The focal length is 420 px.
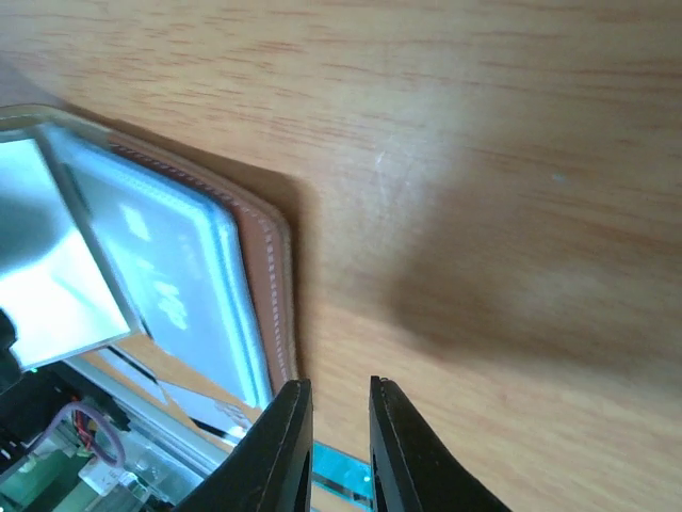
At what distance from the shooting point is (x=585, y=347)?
0.072m

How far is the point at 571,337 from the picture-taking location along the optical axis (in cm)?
7.2

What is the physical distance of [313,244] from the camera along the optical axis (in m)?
0.094

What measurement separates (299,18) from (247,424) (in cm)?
19.8

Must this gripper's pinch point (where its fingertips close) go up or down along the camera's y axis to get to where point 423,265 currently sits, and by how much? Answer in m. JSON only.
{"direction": "up", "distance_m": 0.032}

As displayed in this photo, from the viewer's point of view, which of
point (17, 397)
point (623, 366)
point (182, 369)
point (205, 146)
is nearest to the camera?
point (623, 366)

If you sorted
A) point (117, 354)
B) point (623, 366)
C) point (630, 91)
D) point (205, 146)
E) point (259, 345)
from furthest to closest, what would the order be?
point (117, 354)
point (259, 345)
point (205, 146)
point (623, 366)
point (630, 91)

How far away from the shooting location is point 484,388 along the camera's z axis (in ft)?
0.308

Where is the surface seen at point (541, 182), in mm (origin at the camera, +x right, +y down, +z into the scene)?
(29, -10, 59)

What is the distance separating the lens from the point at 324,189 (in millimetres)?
82

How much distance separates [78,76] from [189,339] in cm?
8.7

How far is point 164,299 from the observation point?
136 mm

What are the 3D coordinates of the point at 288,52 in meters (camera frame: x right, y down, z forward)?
(-0.008, -0.032, 0.067)

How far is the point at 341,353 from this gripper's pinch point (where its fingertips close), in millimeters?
23

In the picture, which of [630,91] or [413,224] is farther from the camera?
[413,224]

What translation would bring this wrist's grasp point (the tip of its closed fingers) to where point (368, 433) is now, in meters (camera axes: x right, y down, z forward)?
(0.010, 0.028, 0.047)

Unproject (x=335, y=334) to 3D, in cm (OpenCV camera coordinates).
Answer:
(-0.1, 2.2, 11.3)

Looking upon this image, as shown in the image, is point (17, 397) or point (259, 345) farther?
point (17, 397)

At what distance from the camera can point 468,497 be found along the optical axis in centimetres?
5.2

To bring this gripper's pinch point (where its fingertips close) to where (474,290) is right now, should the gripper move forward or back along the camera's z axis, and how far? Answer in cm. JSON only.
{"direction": "back", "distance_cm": 1.8}

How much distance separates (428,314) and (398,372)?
0.028 m

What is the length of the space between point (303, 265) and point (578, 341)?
0.059m

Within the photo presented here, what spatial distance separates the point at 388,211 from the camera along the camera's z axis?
77 mm

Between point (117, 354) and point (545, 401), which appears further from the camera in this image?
point (117, 354)

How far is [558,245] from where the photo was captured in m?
0.063

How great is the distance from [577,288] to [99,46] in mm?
106
